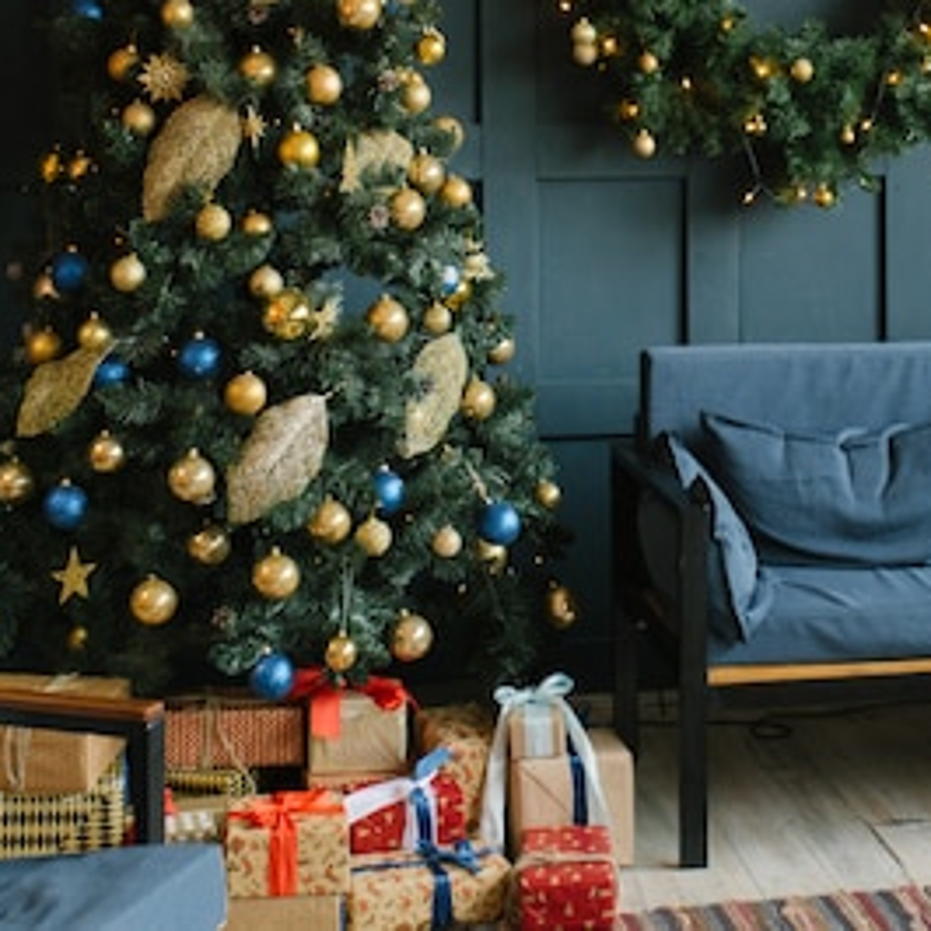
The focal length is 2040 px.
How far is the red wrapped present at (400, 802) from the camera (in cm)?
345.5
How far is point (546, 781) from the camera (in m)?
3.523
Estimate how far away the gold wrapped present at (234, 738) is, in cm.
357.8
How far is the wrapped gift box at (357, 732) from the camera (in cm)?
357.8
